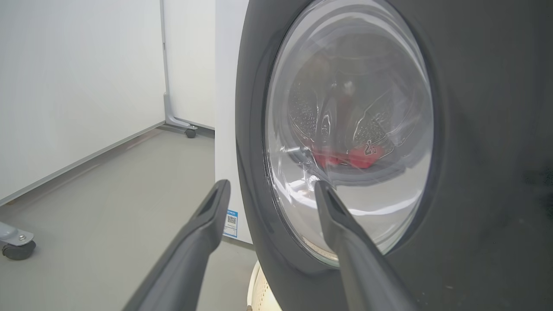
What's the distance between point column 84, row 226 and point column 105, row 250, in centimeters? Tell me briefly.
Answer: Going straight from point column 84, row 226 to point column 105, row 250 covers 9 centimetres.
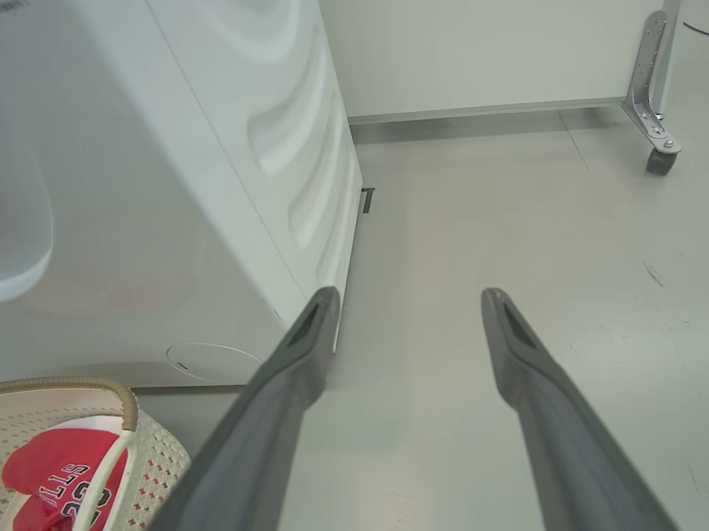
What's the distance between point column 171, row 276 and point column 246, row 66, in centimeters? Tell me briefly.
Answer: Going straight from point column 171, row 276 to point column 246, row 66 covers 19 centimetres.
